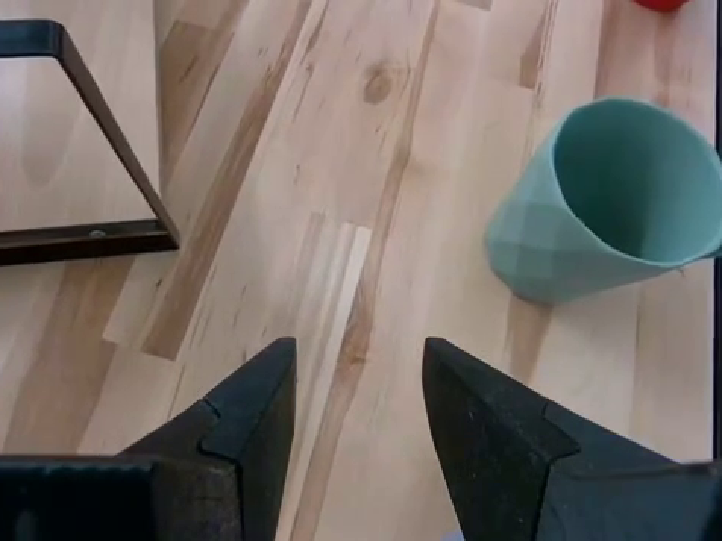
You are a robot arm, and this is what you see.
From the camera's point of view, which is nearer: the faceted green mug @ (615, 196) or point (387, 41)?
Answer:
The faceted green mug @ (615, 196) sits closer.
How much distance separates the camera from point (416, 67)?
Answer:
The camera is 363 millimetres from point (416, 67).
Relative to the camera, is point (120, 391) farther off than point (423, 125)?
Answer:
No.
